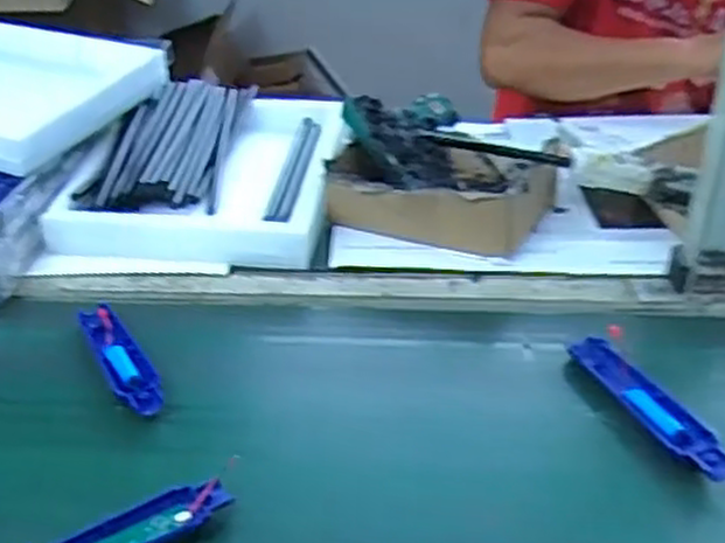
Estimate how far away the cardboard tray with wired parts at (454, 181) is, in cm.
96.0
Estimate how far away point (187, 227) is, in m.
1.012
